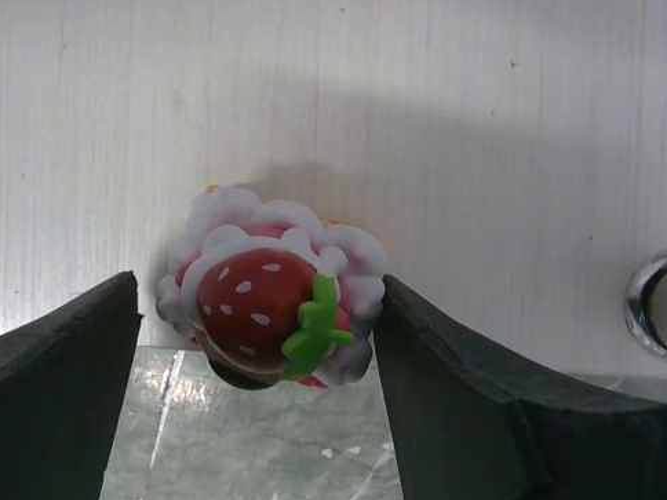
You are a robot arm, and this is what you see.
true width of the strawberry cake sweet (m) ... 0.05
camera range to the strawberry cake sweet (m) ... 0.12
